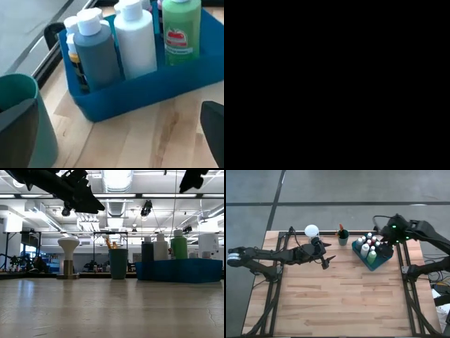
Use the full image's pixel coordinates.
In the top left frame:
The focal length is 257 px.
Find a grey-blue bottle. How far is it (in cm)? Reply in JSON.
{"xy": [93, 51], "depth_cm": 30.9}
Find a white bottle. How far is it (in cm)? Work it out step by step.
Pixel: (134, 39)
Edge pixels: (117, 38), (153, 32)
Span in the image = sqrt((153 - 117)^2 + (38 - 32)^2) = 36 px
Physical span: about 4.7 cm
Distance = focal length * physical span / span in the image = 257 * 4.7 / 36 = 33.6 cm
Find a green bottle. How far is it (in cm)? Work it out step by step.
Pixel: (181, 25)
Edge pixels: (163, 25), (200, 23)
Span in the image = sqrt((200 - 163)^2 + (25 - 23)^2) = 37 px
Physical span: about 4.7 cm
Distance = focal length * physical span / span in the image = 257 * 4.7 / 37 = 32.6 cm
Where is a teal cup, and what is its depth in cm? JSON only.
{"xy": [46, 146], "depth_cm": 31.9}
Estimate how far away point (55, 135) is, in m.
0.354
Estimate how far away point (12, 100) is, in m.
0.334
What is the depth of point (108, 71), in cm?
33.7
